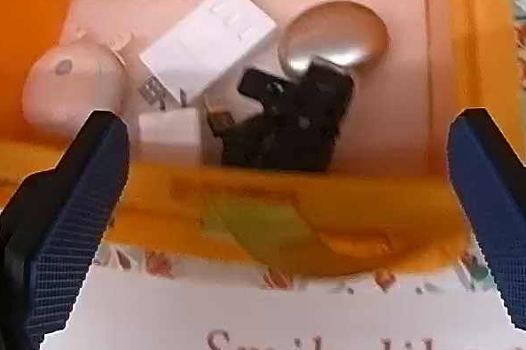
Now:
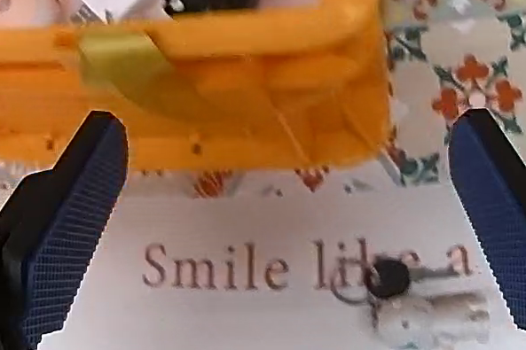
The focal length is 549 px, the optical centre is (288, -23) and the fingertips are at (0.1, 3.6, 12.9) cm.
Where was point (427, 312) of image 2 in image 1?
out of view
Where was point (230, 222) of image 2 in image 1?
[298, 315]
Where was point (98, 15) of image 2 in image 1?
[170, 92]
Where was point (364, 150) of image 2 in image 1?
[442, 259]
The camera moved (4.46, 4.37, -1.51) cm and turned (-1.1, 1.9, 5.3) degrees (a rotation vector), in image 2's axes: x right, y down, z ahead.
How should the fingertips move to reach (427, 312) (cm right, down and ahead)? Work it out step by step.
Match in image 1: out of view, so can't triangulate
Depth: about 20.7 cm
Right of the camera: about 6.2 cm
Down from the camera: about 15.1 cm
From the fingertips = (right, down, depth) - fingertips = (6.2, 15.1, 20.7) - (0.1, 3.6, 12.9) = (6.1, 11.5, 7.8) cm
Between the fingers? no
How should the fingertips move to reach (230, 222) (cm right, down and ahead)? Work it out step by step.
Match in image 1: (298, 315)
Lens distortion: too large to triangulate
Depth: about 27.0 cm
Right of the camera: about -3.1 cm
Down from the camera: about 13.1 cm
From the fingertips = (right, down, depth) - fingertips = (-3.1, 13.1, 27.0) - (0.1, 3.6, 12.9) = (-3.2, 9.5, 14.1) cm
Between the fingers? no
